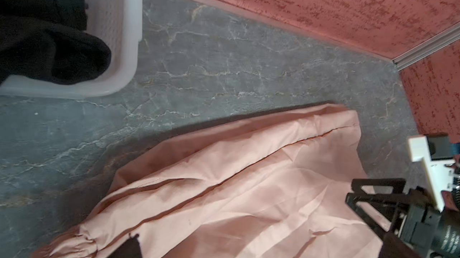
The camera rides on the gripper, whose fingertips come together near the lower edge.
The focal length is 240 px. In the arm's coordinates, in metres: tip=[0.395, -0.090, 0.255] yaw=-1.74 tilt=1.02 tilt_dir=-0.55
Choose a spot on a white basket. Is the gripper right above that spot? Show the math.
White basket: at (114, 12)
Going straight down, the gripper lands at: (159, 242)
Gap right in the picture ≈ -0.088 m
Gap up in the picture ≈ 0.217 m
Picture right, in the arm's axes = (cos(yaw), sin(yaw)) = (cos(-1.74), sin(-1.74)) = (-0.168, -0.986)
Picture up, in the arm's axes = (-sin(yaw), cos(yaw)) = (0.986, -0.168)
Move = gap right × picture right + gap up × picture up = -0.088 × (-0.168, -0.986) + 0.217 × (0.986, -0.168) = (0.229, 0.050) m
Target = tip + move = (0.395, -0.090) + (0.229, 0.050) = (0.624, -0.040) m
Length of the move = √(0.229² + 0.050²) = 0.234 m
Lined up (within 0.02 m)? 0.234 ≥ 0.02, so no
